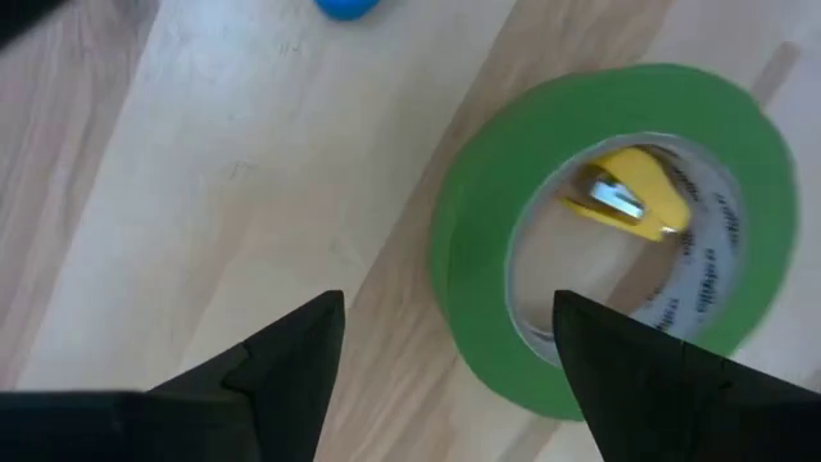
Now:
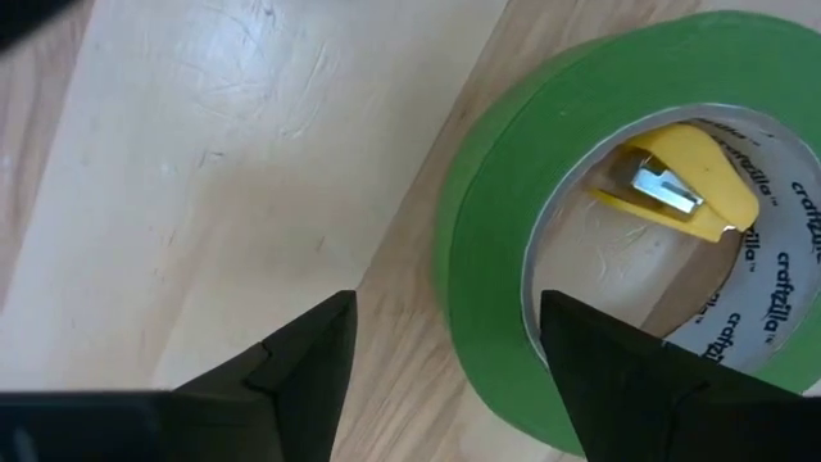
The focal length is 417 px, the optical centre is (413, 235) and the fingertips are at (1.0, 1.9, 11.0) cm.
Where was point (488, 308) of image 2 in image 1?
[479, 297]
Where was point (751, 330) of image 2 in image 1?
[687, 312]
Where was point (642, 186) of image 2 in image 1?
[600, 196]
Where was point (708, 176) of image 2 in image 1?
[652, 189]
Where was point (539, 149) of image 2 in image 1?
[520, 166]
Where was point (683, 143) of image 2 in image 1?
[632, 162]
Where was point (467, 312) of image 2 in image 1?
[461, 301]
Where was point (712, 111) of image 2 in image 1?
[655, 139]
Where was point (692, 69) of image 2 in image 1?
[638, 107]
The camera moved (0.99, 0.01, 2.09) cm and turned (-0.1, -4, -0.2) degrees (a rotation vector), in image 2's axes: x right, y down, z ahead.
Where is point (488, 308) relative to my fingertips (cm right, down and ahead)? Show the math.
Same point in image 1: (479, 297)
Lens distortion: small
Without the rotation = (479, 297) rotated by (0.1, 4, 0.2) degrees = (509, 297)
Parallax in x = 509 − 488 = 21 px
Pixels from centre = 509 − 413 = 96 px
Depth = (focal length × move right − pixels from centre × move ahead) / parallax = (417 × 0.99 − 96 × 2.09) / 21 = (412.83 − 200.64) / 21 = 212.19 / 21 = 10.1 cm
Right of the camera = (x − centre x) × depth / focal length = (488 − 413) × 10.1 / 417 = 1.8 cm
Down from the camera = (y − centre y) × depth / focal length = (308 − 235) × 10.1 / 417 = 1.8 cm
From the fingertips = (right, down, depth) − fingertips = (1.8, 1.8, 10.1) − (1.0, 1.9, 11.0) = (0.8, -0.1, -0.9) cm
Between the fingers? yes
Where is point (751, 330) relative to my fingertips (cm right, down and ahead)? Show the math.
Same point in image 1: (687, 312)
Lens distortion: small
Without the rotation = (687, 312) rotated by (0.1, 4, 0.2) degrees = (730, 316)
Parallax in x = 730 − 751 = -21 px
Pixels from centre = 730 − 413 = 317 px
Depth = (focal length × move right − pixels from centre × move ahead) / parallax = (417 × 0.99 − 317 × 2.09) / (-21) = (412.83 − 662.53) / (-21) = -249.7 / (-21) = 11.9 cm
Right of the camera ≈ 9.8 cm
Down from the camera ≈ 2.8 cm
From the fingertips = (right, down, depth) − fingertips = (9.8, 2.8, 11.9) − (1.0, 1.9, 11.0) = (8.8, 0.9, 0.9) cm
Between the fingers? no
